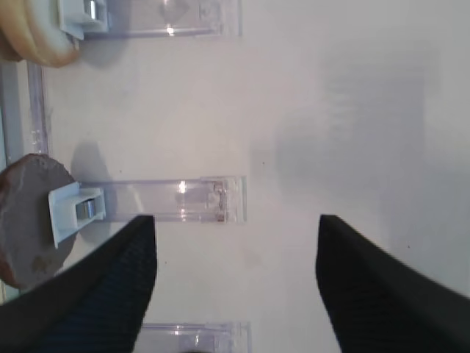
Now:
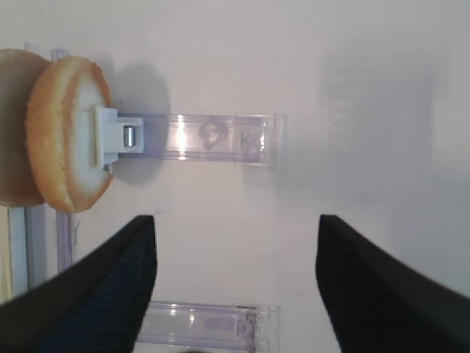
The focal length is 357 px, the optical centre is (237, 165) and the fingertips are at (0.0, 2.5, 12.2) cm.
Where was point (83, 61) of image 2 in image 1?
out of view
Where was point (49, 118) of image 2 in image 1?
out of view
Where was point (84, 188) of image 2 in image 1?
[48, 40]
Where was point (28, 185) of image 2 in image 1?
out of view
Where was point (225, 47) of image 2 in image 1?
out of view
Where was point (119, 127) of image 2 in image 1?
out of view
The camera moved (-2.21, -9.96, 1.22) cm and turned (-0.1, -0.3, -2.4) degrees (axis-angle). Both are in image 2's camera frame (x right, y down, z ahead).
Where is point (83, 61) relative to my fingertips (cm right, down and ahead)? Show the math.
Match in image 1: out of view, so can't triangulate
Depth ~ 20.5 cm
Right of the camera ~ -8.7 cm
Down from the camera ~ -5.9 cm
From the fingertips = (right, down, depth) - fingertips = (-8.7, -5.9, 20.5) - (0.0, 2.5, 12.2) = (-8.7, -8.4, 8.3) cm
Is that point where the fingertips would close? no
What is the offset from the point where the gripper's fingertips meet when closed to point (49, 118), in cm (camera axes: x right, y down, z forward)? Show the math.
Match in image 1: out of view, so can't triangulate
Depth ~ 17.8 cm
Right of the camera ~ -9.2 cm
Down from the camera ~ -2.3 cm
From the fingertips = (right, down, depth) - fingertips = (-9.2, -2.3, 17.8) - (0.0, 2.5, 12.2) = (-9.2, -4.8, 5.6) cm
Is that point where the fingertips would close? no
